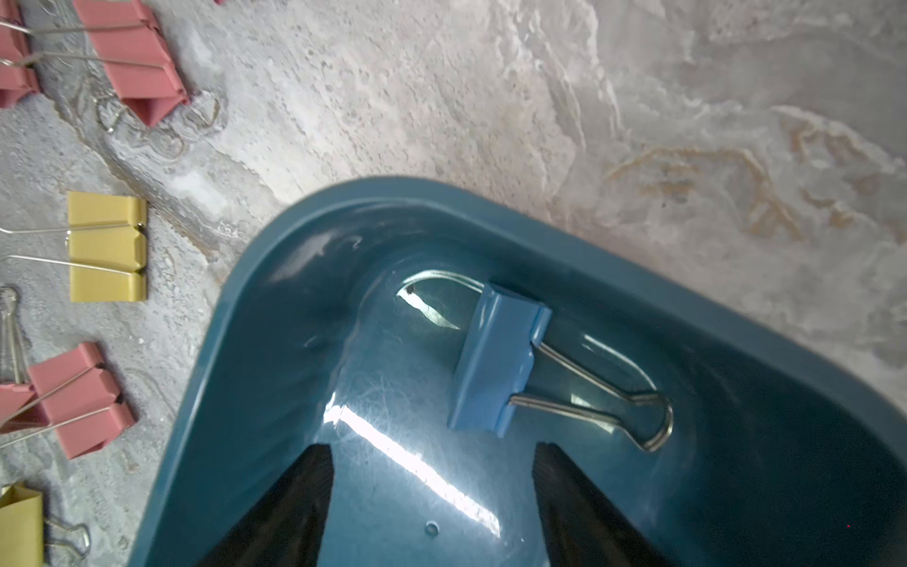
1. If y counts upward from the bottom of the image, does min(y of the pink clip near <149, 89>, y of the yellow clip near <115, 249>) equal the y of the pink clip near <149, 89>? Answer in JSON.
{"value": "no"}
2. Camera's-eye view: which sideways move, left or right, would carry the gripper clear of the yellow clip near <115, 249>? Answer in JSON.
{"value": "right"}
